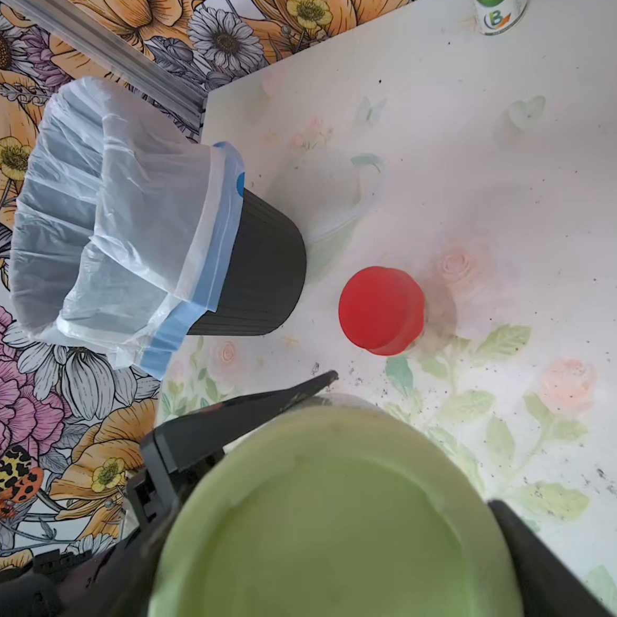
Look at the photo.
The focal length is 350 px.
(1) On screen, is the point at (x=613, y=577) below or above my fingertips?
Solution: Below
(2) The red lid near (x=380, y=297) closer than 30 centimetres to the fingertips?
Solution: Yes
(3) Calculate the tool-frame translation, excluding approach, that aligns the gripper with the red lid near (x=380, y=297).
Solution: Right by 3.6 centimetres; down by 3.0 centimetres
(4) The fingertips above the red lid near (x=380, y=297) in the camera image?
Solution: No
